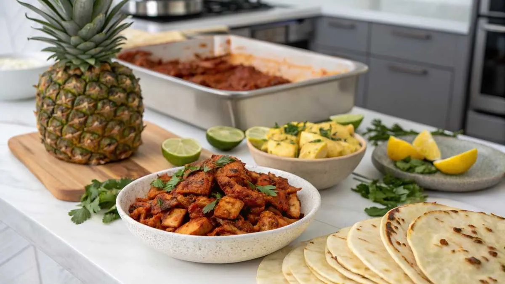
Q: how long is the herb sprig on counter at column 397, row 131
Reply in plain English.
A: Taking its longest dimension, the herb sprig on counter at column 397, row 131 measures about 14 centimetres.
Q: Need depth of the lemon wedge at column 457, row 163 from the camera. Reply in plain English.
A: The lemon wedge at column 457, row 163 appears at a camera distance of 110 centimetres.
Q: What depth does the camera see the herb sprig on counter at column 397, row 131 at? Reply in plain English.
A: The depth of the herb sprig on counter at column 397, row 131 is 129 centimetres.
